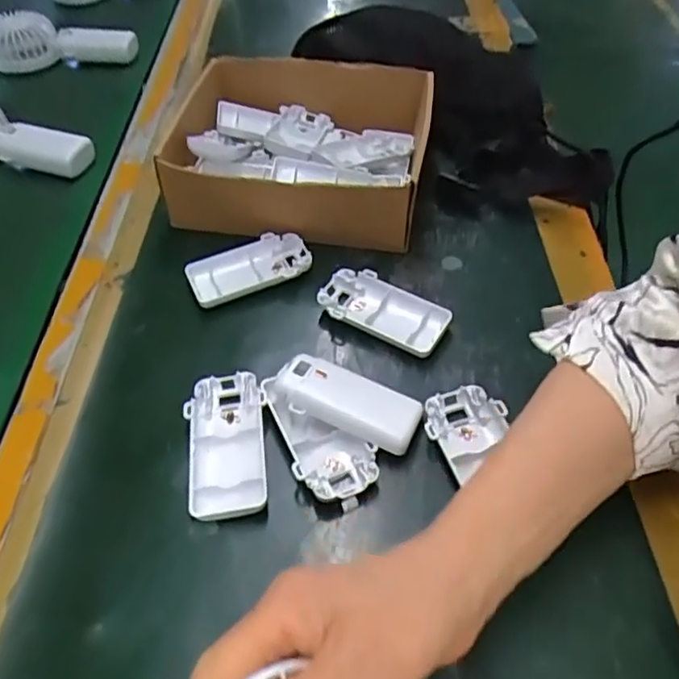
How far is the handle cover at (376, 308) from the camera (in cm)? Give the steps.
Edges: (328, 282), (441, 338)
Actual span ≈ 9.3 cm
Span in pixels = √((441 − 328)² + (338 − 282)²) = 126 px
Focal length ≈ 590 px
Depth = focal length × actual span / span in pixels = 590 × 9.3 / 126 = 43.5 cm
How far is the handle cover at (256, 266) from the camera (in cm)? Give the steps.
Edges: (191, 290), (305, 246)
Actual span ≈ 9.6 cm
Span in pixels = √((305 − 191)² + (290 − 246)²) = 122 px
Depth = focal length × actual span / span in pixels = 590 × 9.6 / 122 = 46.4 cm
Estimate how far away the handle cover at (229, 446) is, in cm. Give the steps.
Edges: (221, 377), (229, 519)
Actual span ≈ 8.8 cm
Span in pixels = √((229 − 221)² + (519 − 377)²) = 142 px
Depth = focal length × actual span / span in pixels = 590 × 8.8 / 142 = 36.6 cm
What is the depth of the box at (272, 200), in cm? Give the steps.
Edges: (155, 155), (425, 153)
Actual span ≈ 24.0 cm
Span in pixels = √((425 − 155)² + (155 − 153)²) = 270 px
Depth = focal length × actual span / span in pixels = 590 × 24.0 / 270 = 52.4 cm
